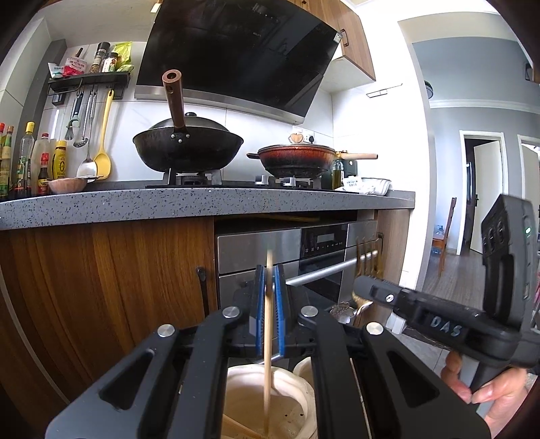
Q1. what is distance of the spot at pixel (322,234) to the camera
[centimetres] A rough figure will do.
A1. roughly 52 centimetres

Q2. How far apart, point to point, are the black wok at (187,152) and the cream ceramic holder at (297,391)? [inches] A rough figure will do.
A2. roughly 21 inches

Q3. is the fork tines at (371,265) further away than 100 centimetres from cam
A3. no

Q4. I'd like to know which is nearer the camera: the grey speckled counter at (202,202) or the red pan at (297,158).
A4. the grey speckled counter

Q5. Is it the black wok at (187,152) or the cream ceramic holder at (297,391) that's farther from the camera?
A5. the black wok

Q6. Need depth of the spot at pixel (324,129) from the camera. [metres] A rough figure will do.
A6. roughly 1.27 metres

